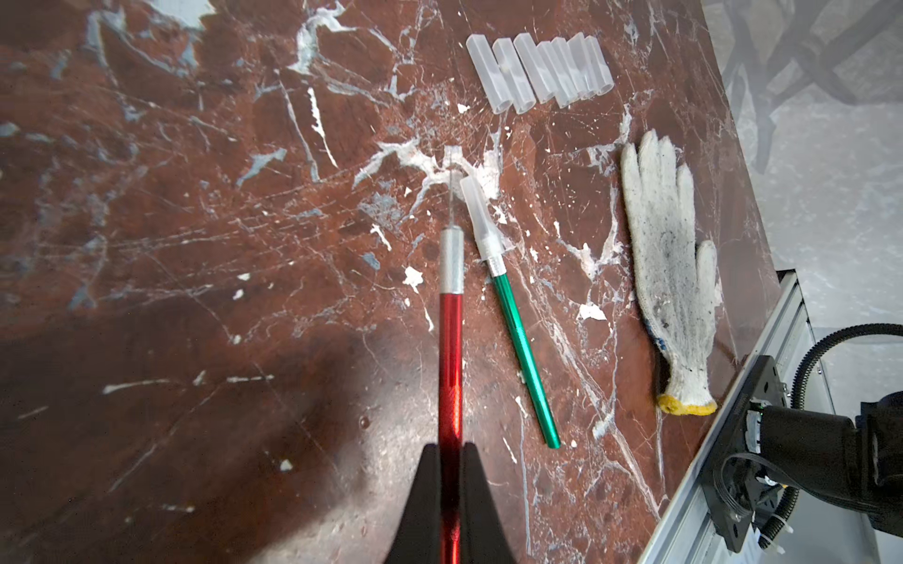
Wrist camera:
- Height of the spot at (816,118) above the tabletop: 2.3in
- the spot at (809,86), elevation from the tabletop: 2.4in
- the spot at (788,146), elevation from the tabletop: 1.1in
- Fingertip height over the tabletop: 1.8in
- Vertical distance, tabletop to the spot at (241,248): 0.0in
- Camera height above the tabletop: 5.2in
